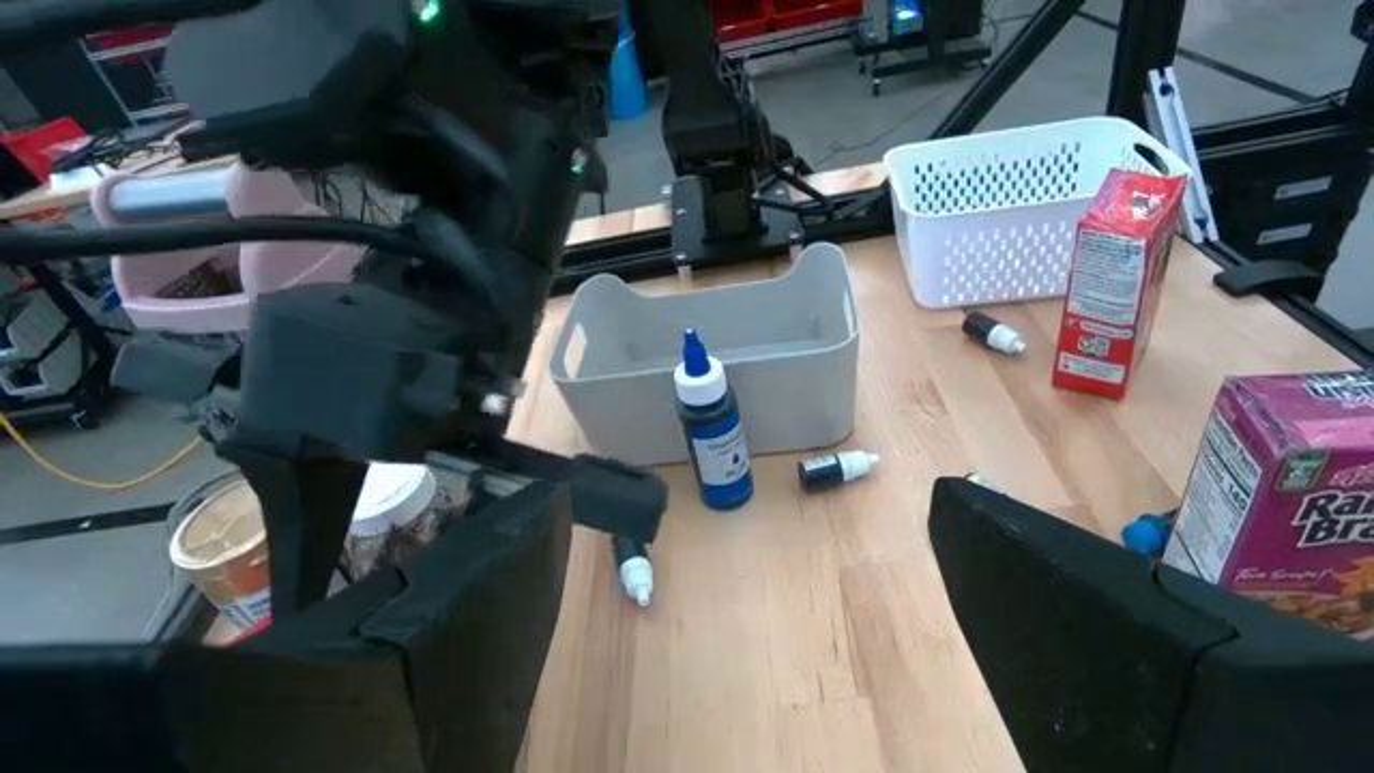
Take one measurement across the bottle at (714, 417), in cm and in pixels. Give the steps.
Actual size ≈ 3.1 cm
Opposite edges: (684, 426), (737, 411)
Size in pixels = √((737 - 684)² + (426 - 411)²) = 55 px
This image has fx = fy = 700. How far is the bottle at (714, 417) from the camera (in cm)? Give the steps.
Depth = focal length × actual size / size in pixels = 700 × 3.1 / 55 = 39.5 cm
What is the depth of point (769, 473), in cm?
44.1
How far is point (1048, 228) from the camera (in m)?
0.486
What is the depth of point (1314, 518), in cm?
24.9
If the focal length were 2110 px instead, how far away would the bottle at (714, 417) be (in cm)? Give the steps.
Depth = focal length × actual size / size in pixels = 2110 × 3.1 / 55 = 118.9 cm
